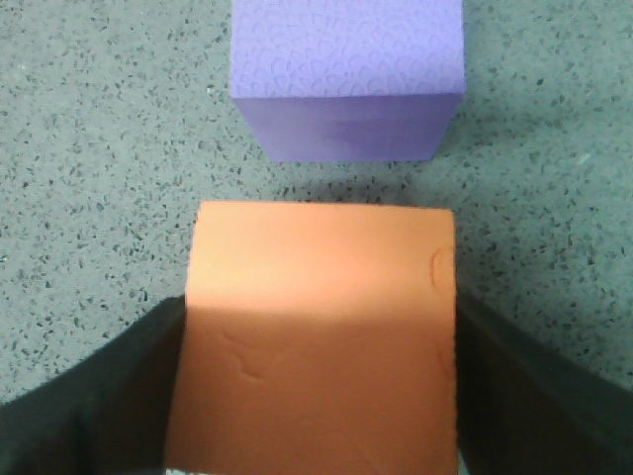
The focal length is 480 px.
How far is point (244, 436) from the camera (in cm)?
9.6
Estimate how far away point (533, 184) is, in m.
0.177
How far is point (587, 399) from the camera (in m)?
0.070
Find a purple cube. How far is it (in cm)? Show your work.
Location: (339, 79)
Opposite edges: (231, 80), (464, 80)
Size in the image = 464 - 231 = 233 px
Actual size ≈ 6.0 cm
Distance from the camera = focal length * actual size / size in the image = 480 * 6.0 / 233 = 12.4 cm
